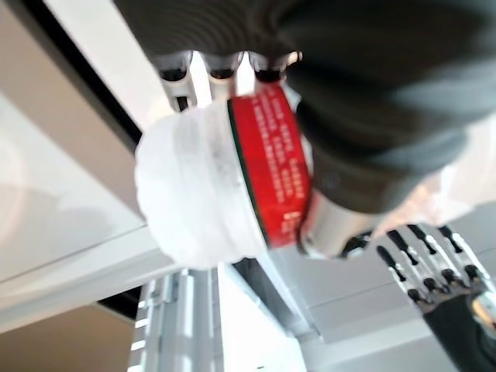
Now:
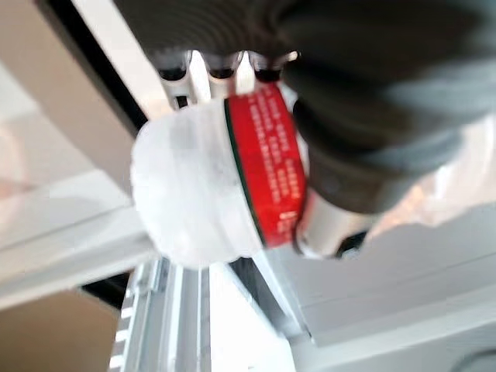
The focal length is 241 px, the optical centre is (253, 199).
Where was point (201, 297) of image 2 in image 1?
[212, 306]
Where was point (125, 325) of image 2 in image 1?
[140, 336]
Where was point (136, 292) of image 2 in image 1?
[149, 304]
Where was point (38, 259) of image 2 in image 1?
[57, 277]
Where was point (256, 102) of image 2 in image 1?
moved
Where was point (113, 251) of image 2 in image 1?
[127, 266]
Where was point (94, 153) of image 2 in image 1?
[108, 181]
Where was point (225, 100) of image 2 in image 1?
on the gripper
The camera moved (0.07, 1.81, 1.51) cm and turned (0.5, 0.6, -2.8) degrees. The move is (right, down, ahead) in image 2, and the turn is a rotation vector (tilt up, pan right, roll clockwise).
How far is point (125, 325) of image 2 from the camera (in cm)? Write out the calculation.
In image 1: (140, 336)
Lens distortion: small
Corrected for the turn = (140, 336) rotated by (-0.5, -0.6, 2.8) degrees = (130, 334)
Shift in y = 334 − 325 = 9 px, too small to triangulate
Estimated depth ≈ 31.2 cm
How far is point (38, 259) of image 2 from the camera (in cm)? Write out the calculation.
In image 1: (57, 277)
Lens distortion: small
Corrected for the turn = (57, 277) rotated by (-0.5, -0.6, 2.8) degrees = (49, 270)
Shift in x = 49 − 38 = 11 px
Pixels from centre = 49 − 253 = -204 px
Depth = (focal length × move right − pixels from centre × move ahead) ÷ shift = (241 × 0.07 − (-204) × 1.51) ÷ 11 = (16.87 − (-308.04)) ÷ 11 = 324.91 ÷ 11 = 29.5 cm
